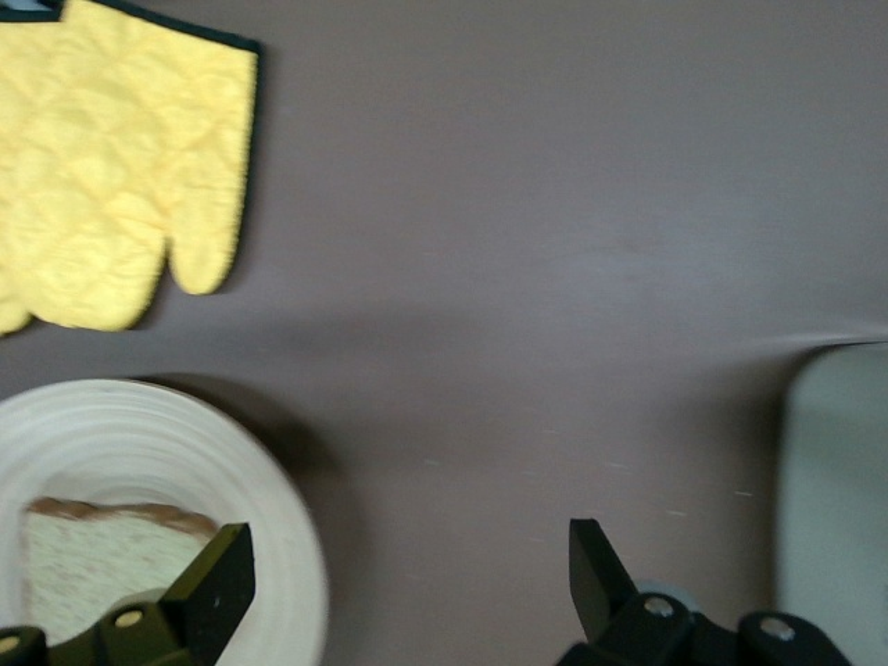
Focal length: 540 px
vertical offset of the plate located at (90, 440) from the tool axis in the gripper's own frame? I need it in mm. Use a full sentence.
The up/down move of the end effector in its own frame that lines it up with the plate located at (90, 440) is 39 millimetres down.

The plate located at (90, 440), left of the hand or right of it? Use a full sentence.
Measured against the claw, the plate located at (90, 440) lies left.

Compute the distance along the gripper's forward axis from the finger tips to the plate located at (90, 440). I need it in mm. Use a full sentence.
The along-axis distance from the fingertips to the plate located at (90, 440) works out to 209 millimetres.

